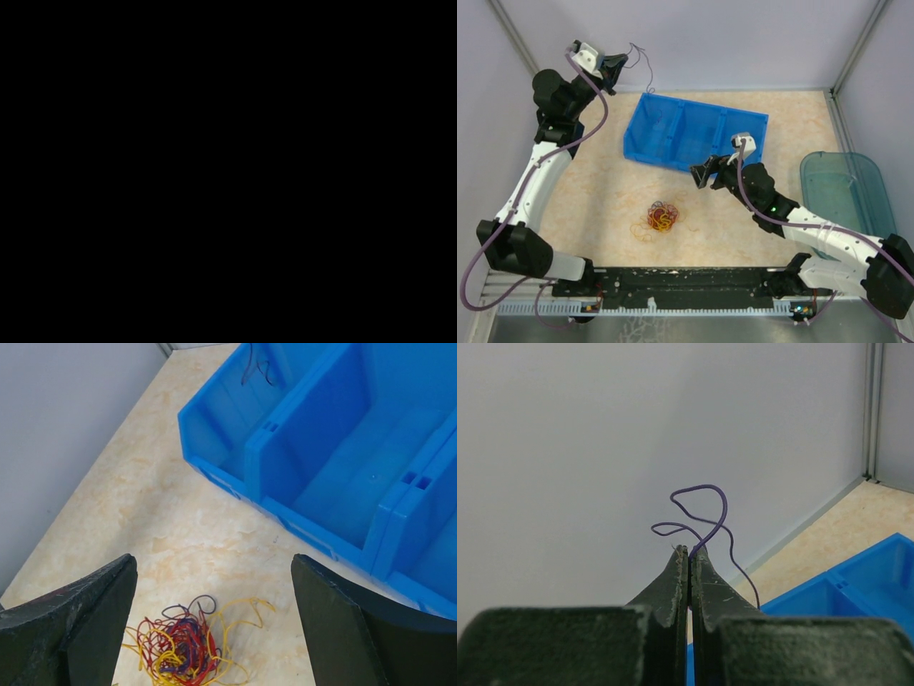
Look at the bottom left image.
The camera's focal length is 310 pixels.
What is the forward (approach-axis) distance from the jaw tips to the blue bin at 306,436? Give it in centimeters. 21.7 cm.
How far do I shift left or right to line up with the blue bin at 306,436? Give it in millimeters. Right by 99 mm.
